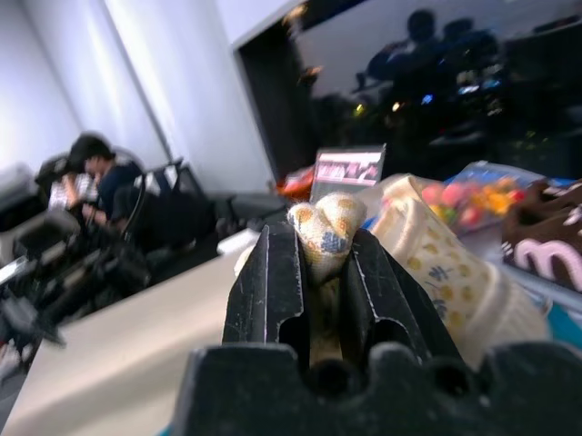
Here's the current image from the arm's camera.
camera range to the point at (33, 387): 0.536 m.
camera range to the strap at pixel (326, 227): 0.082 m.
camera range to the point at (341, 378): 0.061 m.
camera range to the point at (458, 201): 0.480 m.
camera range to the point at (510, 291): 0.124 m.
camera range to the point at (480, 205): 0.466 m.
